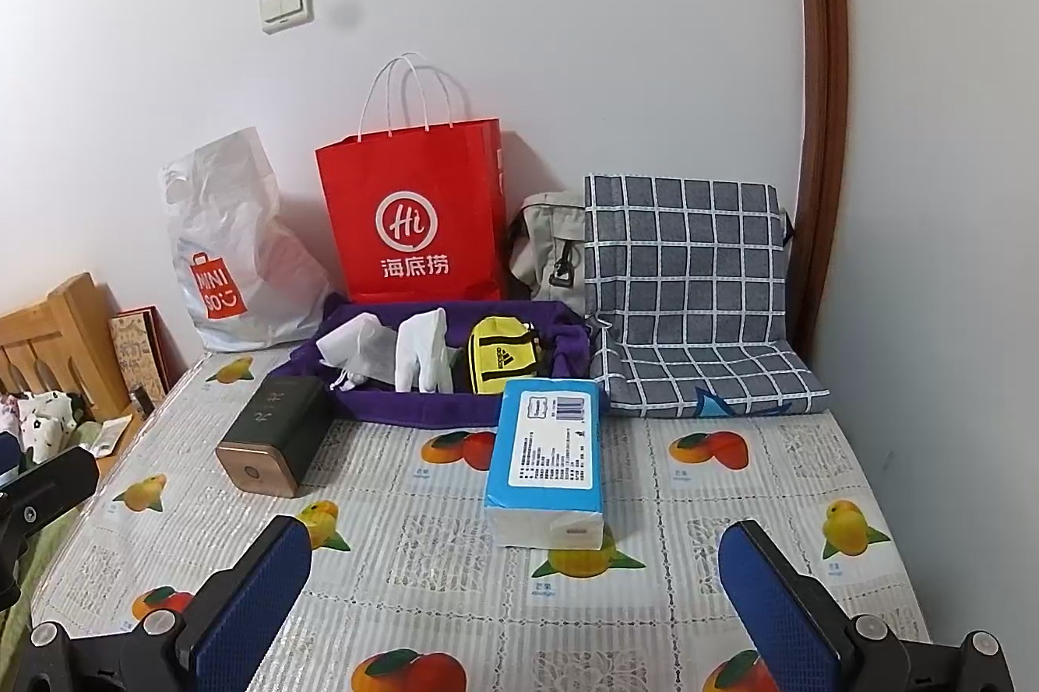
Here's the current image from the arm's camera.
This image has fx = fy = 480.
> Turning the picture 90 degrees anticlockwise into portrait, which half would hold the checked grey cushion located at 685,266, the bottom or top?
top
> Pulling the white plastic bag located at 253,287 to centre it in the picture: is the leading edge its left or right side?
right
> If you were aiming the camera, would you swing it left or right to put the checked grey cushion located at 685,266 dead centre?
right
